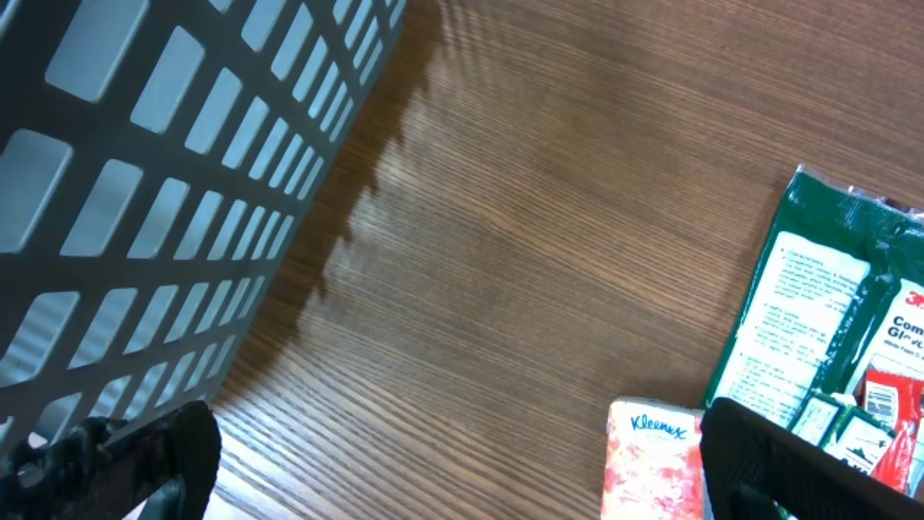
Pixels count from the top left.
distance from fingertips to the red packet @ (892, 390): 12 in.
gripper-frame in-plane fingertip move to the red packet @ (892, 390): 10 in to the right and 4 in down.
